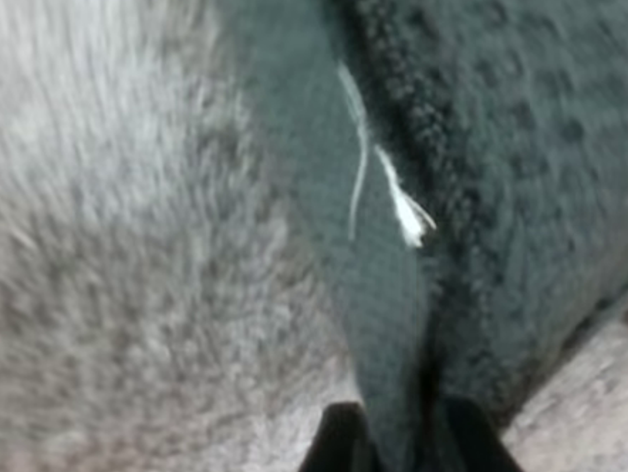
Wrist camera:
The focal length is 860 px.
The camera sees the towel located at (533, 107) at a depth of 116 mm.
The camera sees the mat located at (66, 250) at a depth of 122 mm.
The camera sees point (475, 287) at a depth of 116 mm.
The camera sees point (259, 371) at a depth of 138 mm.
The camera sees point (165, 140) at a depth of 124 mm.
